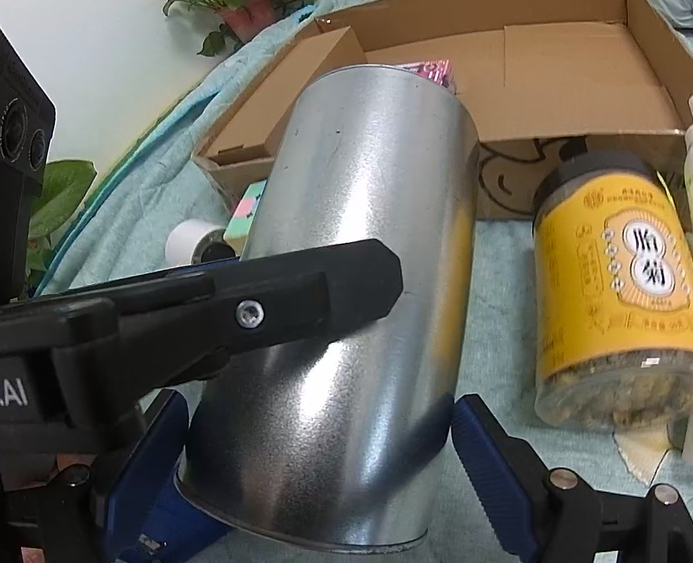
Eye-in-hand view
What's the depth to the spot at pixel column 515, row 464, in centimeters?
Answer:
7.7 cm.
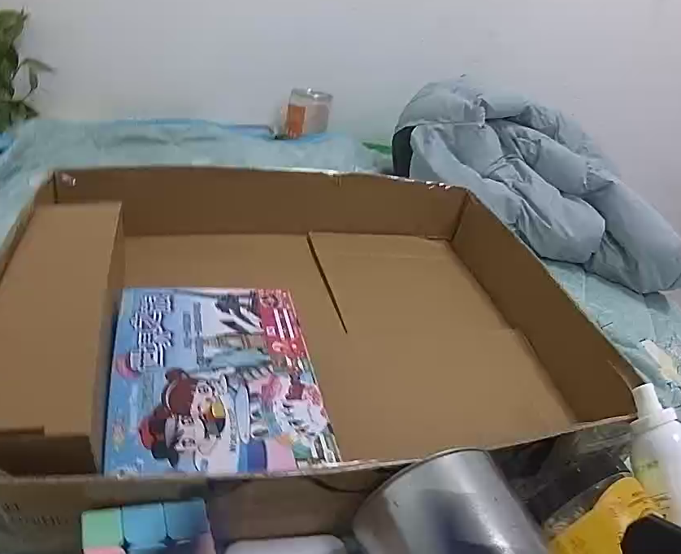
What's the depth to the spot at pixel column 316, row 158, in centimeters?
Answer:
86.6 cm.
